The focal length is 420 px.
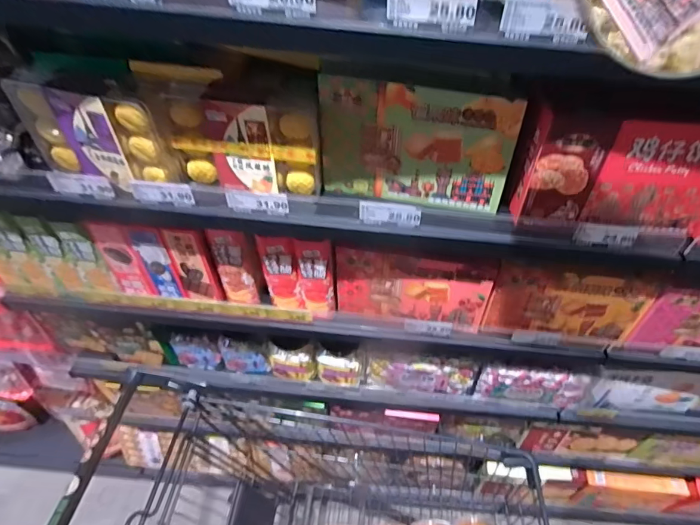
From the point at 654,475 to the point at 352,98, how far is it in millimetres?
1401

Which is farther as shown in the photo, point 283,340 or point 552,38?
point 283,340

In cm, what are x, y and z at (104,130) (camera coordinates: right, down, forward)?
(-33.8, -18.5, 63.3)

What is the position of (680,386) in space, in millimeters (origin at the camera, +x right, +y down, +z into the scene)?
(772, 291, 900)

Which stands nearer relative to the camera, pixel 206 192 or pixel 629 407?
pixel 206 192

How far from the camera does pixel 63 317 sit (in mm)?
1041

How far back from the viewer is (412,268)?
28.90 inches

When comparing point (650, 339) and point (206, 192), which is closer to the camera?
point (206, 192)

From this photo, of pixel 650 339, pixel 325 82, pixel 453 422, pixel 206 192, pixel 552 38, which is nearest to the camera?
pixel 552 38

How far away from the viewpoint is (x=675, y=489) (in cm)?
117.2

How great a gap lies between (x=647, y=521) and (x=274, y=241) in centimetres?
149.2

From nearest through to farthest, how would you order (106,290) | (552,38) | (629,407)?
(552,38) → (106,290) → (629,407)

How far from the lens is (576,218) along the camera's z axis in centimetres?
59.8

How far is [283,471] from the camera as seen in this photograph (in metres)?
1.222

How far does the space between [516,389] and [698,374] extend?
1.344 ft

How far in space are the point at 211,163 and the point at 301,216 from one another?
0.535 feet

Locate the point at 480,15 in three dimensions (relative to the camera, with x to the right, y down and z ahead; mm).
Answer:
(153, -289, 474)

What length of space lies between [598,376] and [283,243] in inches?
29.19

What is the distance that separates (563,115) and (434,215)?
0.218 m

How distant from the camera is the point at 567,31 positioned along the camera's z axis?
1.352 ft

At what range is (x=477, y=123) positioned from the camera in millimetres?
558

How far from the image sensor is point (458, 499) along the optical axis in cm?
108.5

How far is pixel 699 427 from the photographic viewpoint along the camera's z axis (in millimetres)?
1004
